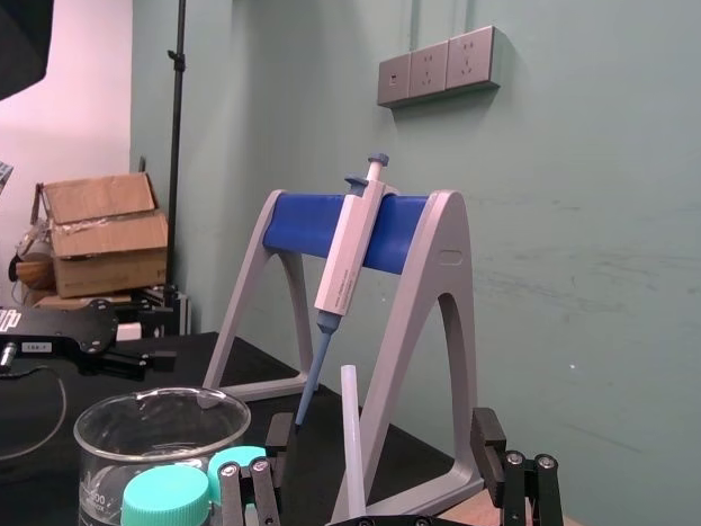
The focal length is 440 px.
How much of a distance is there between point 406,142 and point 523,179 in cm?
27.5

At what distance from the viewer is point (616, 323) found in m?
0.604

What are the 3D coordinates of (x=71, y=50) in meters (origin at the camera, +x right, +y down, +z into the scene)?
(-1.394, -1.064, 2.231)

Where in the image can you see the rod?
[355, 440]

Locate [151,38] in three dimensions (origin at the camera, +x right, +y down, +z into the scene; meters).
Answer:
(-0.964, -1.086, 2.158)

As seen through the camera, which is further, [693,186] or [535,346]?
[535,346]

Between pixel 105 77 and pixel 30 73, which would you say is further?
pixel 105 77

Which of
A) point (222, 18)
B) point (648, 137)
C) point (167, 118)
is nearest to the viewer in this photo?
point (648, 137)

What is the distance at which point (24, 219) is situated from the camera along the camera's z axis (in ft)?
7.294

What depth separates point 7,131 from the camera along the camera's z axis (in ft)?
6.966

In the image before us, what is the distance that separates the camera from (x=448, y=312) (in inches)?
14.51

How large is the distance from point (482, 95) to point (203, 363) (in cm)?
64.5

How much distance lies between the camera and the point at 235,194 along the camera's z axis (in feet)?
4.880

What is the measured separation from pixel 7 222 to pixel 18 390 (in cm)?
210.7

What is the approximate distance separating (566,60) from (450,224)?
48.7cm

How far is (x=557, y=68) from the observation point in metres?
0.667

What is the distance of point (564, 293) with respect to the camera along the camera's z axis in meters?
0.658

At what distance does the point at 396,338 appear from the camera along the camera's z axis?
0.328 meters
